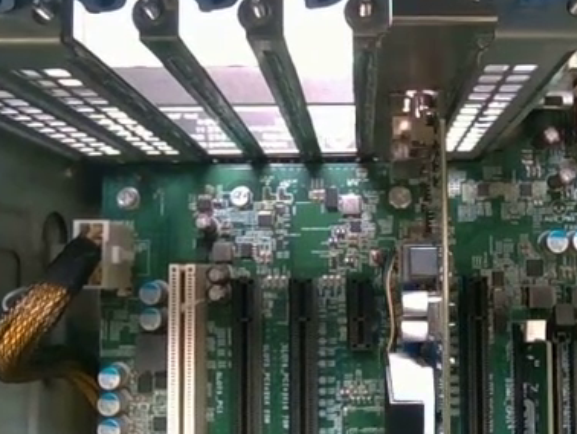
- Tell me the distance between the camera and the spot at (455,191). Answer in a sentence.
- As far as I can tell, the spot at (455,191) is 21.8 centimeters from the camera.
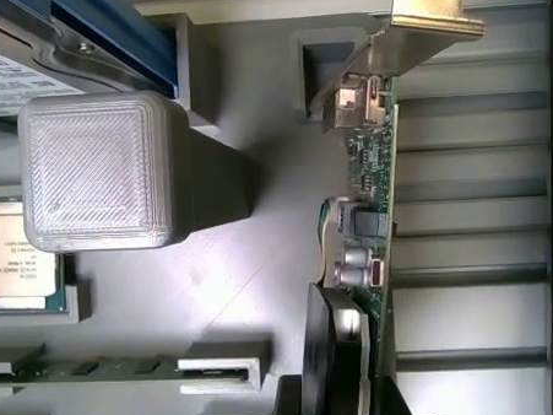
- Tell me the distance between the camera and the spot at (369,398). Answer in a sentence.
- As far as I can tell, the spot at (369,398) is 11.6 centimeters from the camera.
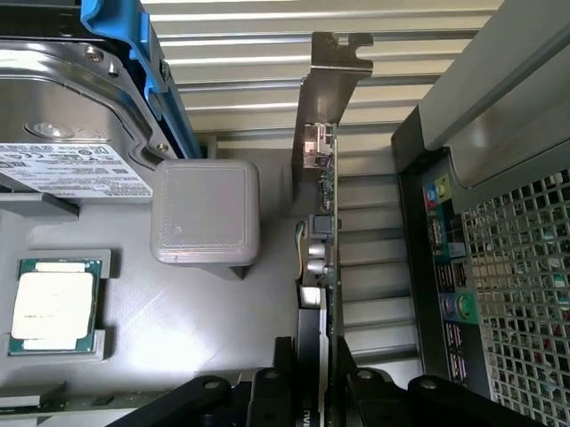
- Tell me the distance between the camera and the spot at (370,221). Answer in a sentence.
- As far as I can tell, the spot at (370,221) is 24.6 centimeters from the camera.
